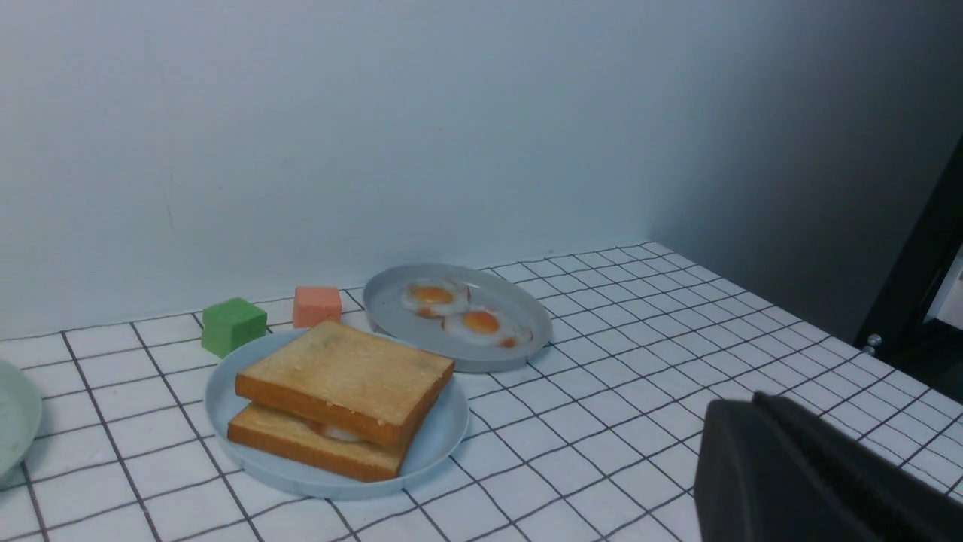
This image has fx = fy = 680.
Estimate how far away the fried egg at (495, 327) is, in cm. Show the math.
Actual size ~ 9.1 cm
Edge pixels: (441, 324), (529, 329)
Size in the image = sqrt((529 - 441)**2 + (329 - 324)**2) = 88 px
Depth = focal length * actual size / size in the image = 680 * 9.1 / 88 = 70.3 cm
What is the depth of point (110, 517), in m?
0.382
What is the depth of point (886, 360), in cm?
87.3
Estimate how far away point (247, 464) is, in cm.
42.2
